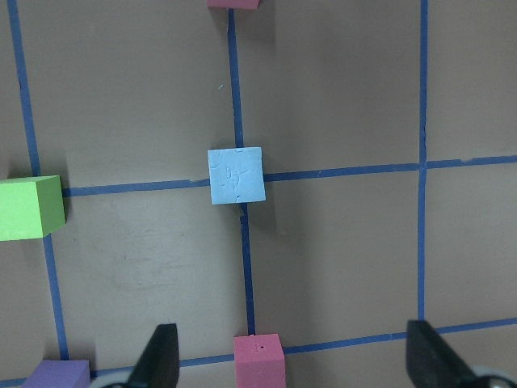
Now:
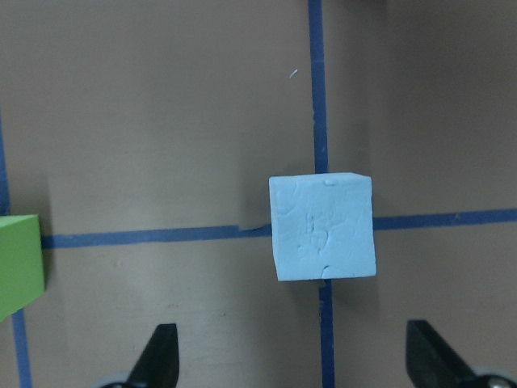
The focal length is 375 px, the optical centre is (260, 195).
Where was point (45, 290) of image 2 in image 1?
[66, 223]
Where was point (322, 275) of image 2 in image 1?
[236, 200]
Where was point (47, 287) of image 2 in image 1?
[67, 221]
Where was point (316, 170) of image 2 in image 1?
[236, 146]
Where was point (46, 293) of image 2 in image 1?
[66, 225]
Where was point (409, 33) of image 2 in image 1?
[288, 63]
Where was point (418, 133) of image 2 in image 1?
[295, 123]
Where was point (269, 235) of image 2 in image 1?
[209, 184]
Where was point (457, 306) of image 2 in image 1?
[322, 225]
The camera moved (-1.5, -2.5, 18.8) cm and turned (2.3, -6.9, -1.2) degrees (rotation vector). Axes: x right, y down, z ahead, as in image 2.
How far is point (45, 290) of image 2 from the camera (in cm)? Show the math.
In image 1: (66, 223)
Lens distortion: small
Corrected for the turn = (66, 223) rotated by (-2.3, 6.9, 1.2) degrees = (119, 233)
Shift in x = 119 - 45 = 74 px
Pixels from centre = 119 - 260 = -141 px
Depth = (focal length * move right - pixels from centre * move ahead) / shift = (375 * (-1.5) - (-141) * 18.8) / 74 = (-562.5 - (-2650.8)) / 74 = 2088.3 / 74 = 28.2 cm
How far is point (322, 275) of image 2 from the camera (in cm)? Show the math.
In image 1: (236, 200)
Lens distortion: small
Corrected for the turn = (236, 200) rotated by (-2.3, 6.9, 1.2) degrees = (281, 215)
Shift in y = 215 - 275 = -60 px
Pixels from centre = 215 - 195 = 20 px
Depth = (focal length * move down - pixels from centre * move ahead) / shift = (375 * (-2.5) - 20 * 18.8) / (-60) = (-937.5 - 376) / (-60) = -1313.5 / (-60) = 21.9 cm
